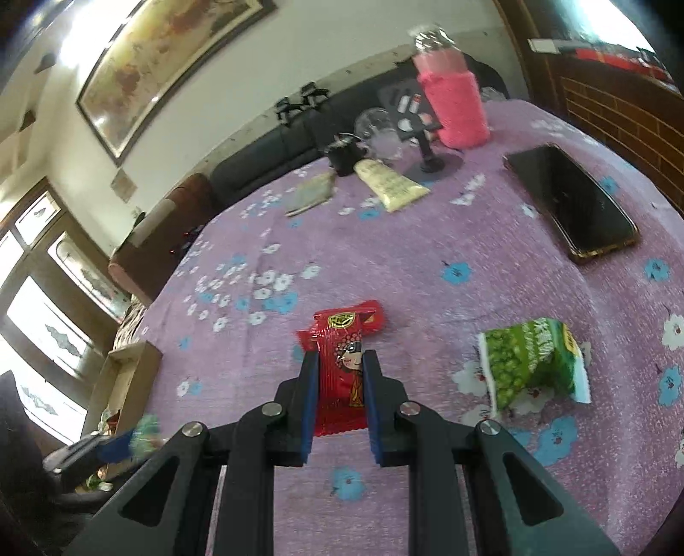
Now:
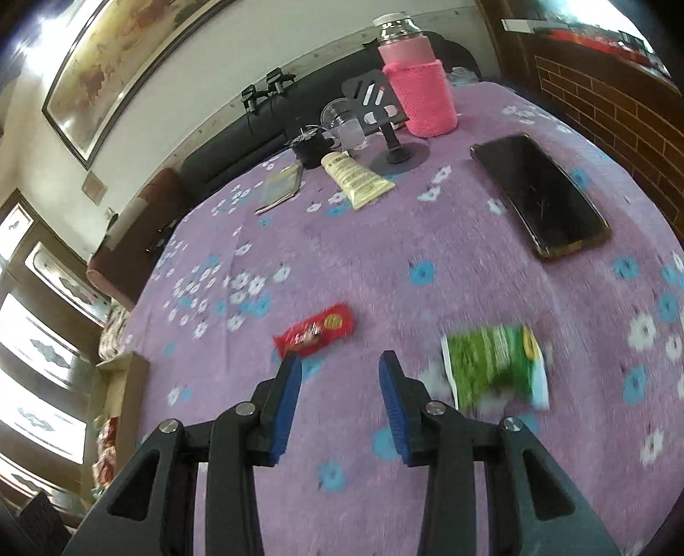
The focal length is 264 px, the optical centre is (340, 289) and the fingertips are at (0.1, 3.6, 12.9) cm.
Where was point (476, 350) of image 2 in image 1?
[516, 345]
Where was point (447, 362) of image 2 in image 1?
[485, 359]
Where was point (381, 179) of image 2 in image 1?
[415, 185]
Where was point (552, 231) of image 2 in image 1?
[585, 234]
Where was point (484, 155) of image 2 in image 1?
[517, 164]
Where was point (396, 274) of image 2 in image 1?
[430, 274]
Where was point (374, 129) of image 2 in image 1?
[409, 136]
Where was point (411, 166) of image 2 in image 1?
[444, 174]
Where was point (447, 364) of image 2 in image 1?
[484, 362]
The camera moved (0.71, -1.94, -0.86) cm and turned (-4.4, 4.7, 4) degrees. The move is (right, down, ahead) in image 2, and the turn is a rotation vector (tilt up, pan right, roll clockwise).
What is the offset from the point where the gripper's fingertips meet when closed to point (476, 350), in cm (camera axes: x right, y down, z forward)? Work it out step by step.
Same point in image 1: (516, 345)
Lens distortion: noticeable, but triangulation still works here
With the camera's turn undone = (516, 345) rotated by (4.4, -4.7, -4) degrees = (487, 311)
Parallax in y = 311 - 350 = -39 px
Pixels from centre = 311 - 289 = 22 px
Depth = (focal length * move down - pixels from centre * move ahead) / parallax = (264 * (-1.94) - 22 * (-0.86)) / (-39) = (-512.16 - (-18.92)) / (-39) = -493.24 / (-39) = 12.6 cm
Right of the camera: about 7.4 cm
Down from the camera: about 3.3 cm
From the fingertips = (right, down, depth) - fingertips = (7.4, 3.3, 12.6) - (0.1, 3.6, 12.9) = (7.3, -0.3, -0.3) cm
Would the fingertips close on that exact spot? no
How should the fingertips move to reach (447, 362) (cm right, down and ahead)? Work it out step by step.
Same point in image 1: (485, 359)
Lens distortion: noticeable, but triangulation still works here
With the camera's turn undone = (485, 359) rotated by (4.4, -4.7, -4) degrees = (460, 326)
Parallax in y = 326 - 362 = -36 px
Pixels from centre = 326 - 289 = 37 px
Depth = (focal length * move down - pixels from centre * move ahead) / parallax = (264 * (-1.94) - 37 * (-0.86)) / (-36) = (-512.16 - (-31.82)) / (-36) = -480.34 / (-36) = 13.3 cm
Right of the camera: about 5.9 cm
Down from the camera: about 4.0 cm
From the fingertips = (right, down, depth) - fingertips = (5.9, 4.0, 13.3) - (0.1, 3.6, 12.9) = (5.8, 0.4, 0.4) cm
Would the fingertips close on that exact spot? no
